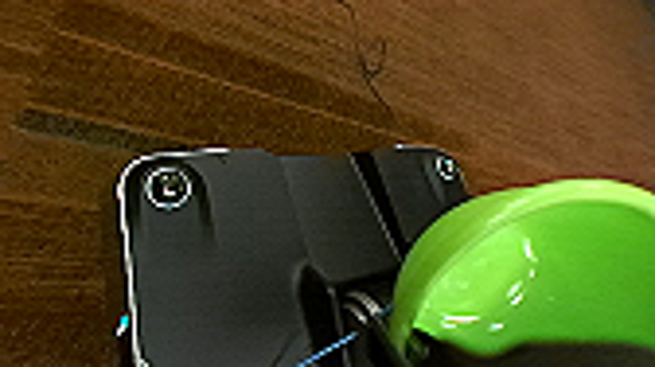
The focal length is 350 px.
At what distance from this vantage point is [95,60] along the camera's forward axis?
29.16 inches

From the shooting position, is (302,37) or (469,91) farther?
(469,91)

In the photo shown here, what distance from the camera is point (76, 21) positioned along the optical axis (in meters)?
0.744

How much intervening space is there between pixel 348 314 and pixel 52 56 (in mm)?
754

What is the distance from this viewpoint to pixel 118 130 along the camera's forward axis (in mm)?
721

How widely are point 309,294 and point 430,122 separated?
933 millimetres

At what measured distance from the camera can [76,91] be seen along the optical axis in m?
0.704

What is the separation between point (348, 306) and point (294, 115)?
2.020 feet

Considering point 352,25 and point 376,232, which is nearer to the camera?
point 376,232

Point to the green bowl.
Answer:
(547, 263)

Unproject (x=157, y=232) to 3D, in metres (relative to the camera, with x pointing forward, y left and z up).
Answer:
(0.443, 0.212, -0.061)

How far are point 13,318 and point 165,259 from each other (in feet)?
1.100

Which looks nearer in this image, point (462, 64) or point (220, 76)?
point (220, 76)

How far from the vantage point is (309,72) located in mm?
1030

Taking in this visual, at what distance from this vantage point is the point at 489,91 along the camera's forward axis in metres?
1.513

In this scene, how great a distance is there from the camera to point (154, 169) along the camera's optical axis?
1.529 ft

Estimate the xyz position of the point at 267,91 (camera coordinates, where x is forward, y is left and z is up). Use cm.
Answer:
(93.3, 15.9, 24.2)

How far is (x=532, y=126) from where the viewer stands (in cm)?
161.5
